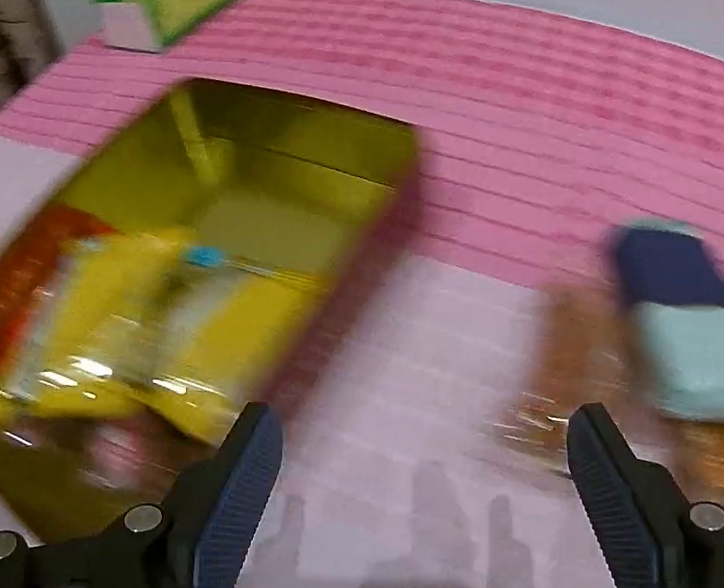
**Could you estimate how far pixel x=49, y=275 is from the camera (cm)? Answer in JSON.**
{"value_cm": 26.6}

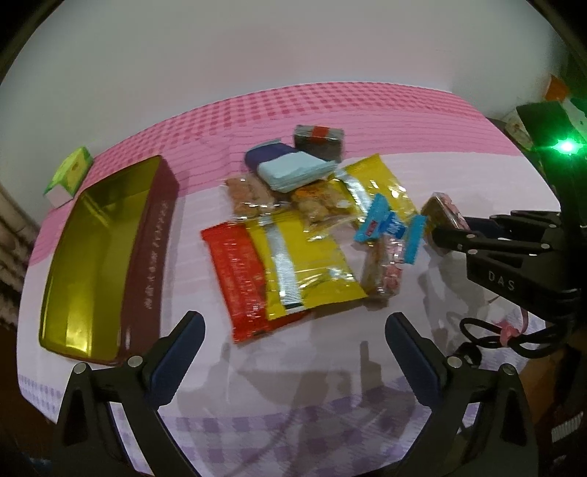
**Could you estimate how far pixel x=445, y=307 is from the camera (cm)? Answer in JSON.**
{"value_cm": 16.0}

